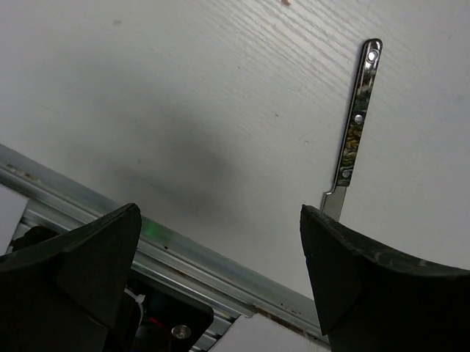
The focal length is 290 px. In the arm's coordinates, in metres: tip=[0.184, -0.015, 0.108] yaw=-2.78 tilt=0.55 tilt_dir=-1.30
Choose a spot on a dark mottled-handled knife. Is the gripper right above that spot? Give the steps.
Dark mottled-handled knife: pixel (333, 198)
Going straight down, the gripper lands at: (218, 159)
Gap right in the image ≈ 0.102 m
Gap up in the image ≈ -0.036 m
Image right, in the arm's axes = (cos(yaw), sin(yaw)) = (cos(-2.78), sin(-2.78)) = (-0.935, -0.354)
Image up, in the arm's axes = (-sin(yaw), cos(yaw)) = (0.354, -0.935)
Move = gap right × image right + gap up × image up = 0.102 × (-0.935, -0.354) + (-0.036) × (0.354, -0.935) = (-0.108, -0.002) m
New position = tip + move = (0.184, -0.015) + (-0.108, -0.002) = (0.076, -0.017) m
Length of the move = √((-0.108)² + (-0.002)²) = 0.108 m
Lined up (within 0.02 m)? 0.108 ≥ 0.02, so no
